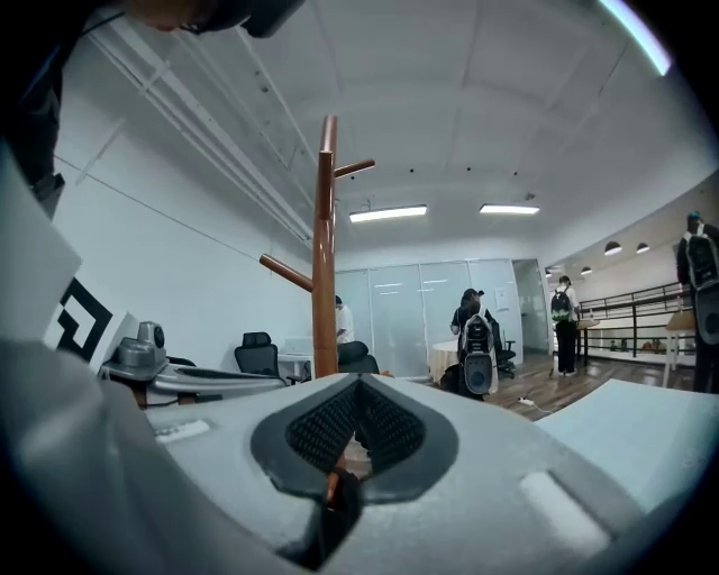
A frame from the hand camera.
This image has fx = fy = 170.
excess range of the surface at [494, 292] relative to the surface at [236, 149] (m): 2.1
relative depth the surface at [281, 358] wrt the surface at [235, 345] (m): 0.7
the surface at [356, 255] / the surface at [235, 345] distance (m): 2.9
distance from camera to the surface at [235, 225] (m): 1.8
